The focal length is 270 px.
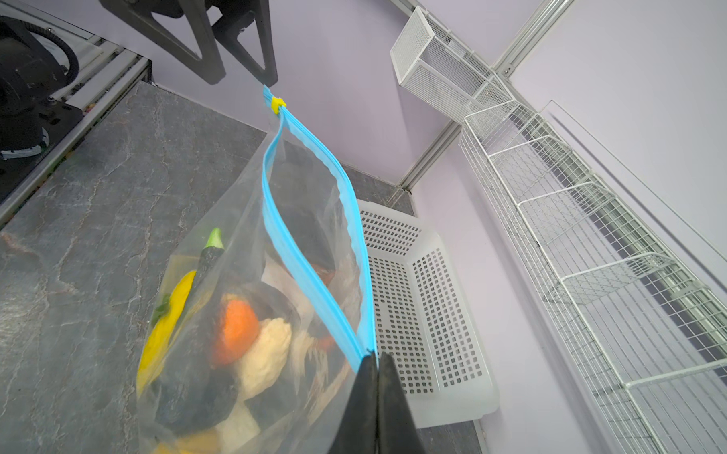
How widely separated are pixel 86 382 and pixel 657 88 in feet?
2.75

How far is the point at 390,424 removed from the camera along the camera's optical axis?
0.07 meters

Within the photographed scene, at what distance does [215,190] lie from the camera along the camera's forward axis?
50.6 cm

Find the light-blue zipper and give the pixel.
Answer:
(267,186)

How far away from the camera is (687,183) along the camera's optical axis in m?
0.35

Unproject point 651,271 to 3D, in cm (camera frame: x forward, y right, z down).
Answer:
(35.0, 38.9, 5.6)

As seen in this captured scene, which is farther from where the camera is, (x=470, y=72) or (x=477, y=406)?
(x=470, y=72)

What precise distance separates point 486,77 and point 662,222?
0.48 meters

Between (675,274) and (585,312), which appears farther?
(585,312)

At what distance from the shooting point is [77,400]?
288 millimetres

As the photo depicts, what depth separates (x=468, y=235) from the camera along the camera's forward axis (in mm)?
668

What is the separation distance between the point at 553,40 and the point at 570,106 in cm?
18.8

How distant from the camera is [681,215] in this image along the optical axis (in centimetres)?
33.9

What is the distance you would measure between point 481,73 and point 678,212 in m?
0.48

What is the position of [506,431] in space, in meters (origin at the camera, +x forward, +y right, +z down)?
(0.494, 0.260, 0.349)

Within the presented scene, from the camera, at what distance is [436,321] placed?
55.7 cm

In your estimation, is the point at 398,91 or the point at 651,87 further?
the point at 398,91

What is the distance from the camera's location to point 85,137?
0.44 m
